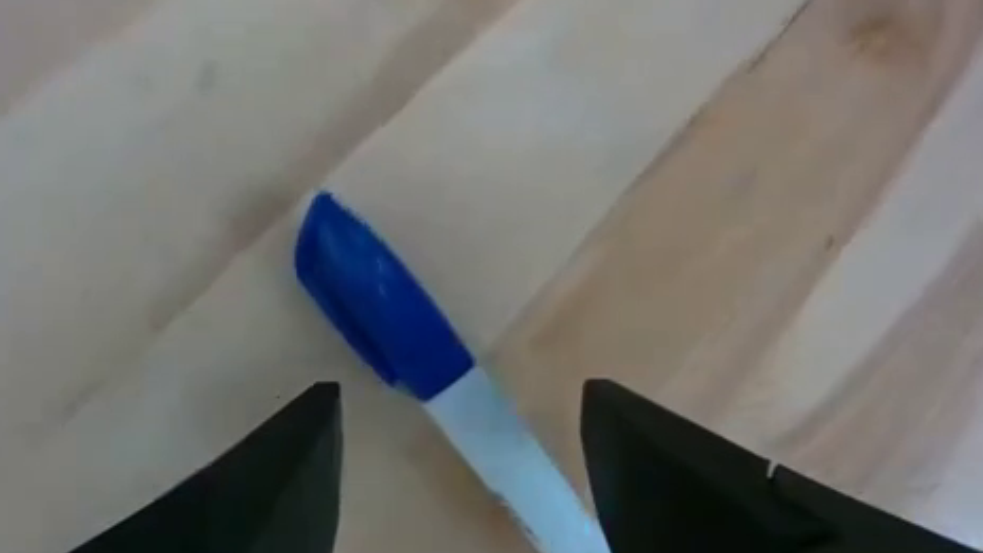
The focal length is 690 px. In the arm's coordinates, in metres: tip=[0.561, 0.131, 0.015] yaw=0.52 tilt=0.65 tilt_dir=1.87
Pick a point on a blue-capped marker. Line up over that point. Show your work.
Blue-capped marker: pixel (448, 412)
Spot straight below the gripper: (464, 424)
Gap right in the picture: about -0.003 m
Gap up in the picture: about 0.003 m
Picture right, in the arm's axes = (cos(yaw), sin(yaw)) = (cos(0.52), sin(0.52)) = (0.868, 0.497)
Picture up, in the arm's axes = (-sin(yaw), cos(yaw)) = (-0.497, 0.868)
Move = gap right * picture right + gap up * picture up = -0.003 * (0.868, 0.497) + 0.003 * (-0.497, 0.868) = (-0.004, 0.001) m
Goal = tip + move = (0.561, 0.131) + (-0.004, 0.001) = (0.557, 0.132) m
Length of the move = sqrt((-0.004)^2 + 0.001^2) = 0.004 m
Lined up to begin with (within 0.02 m)? 0.004 < 0.02, so yes
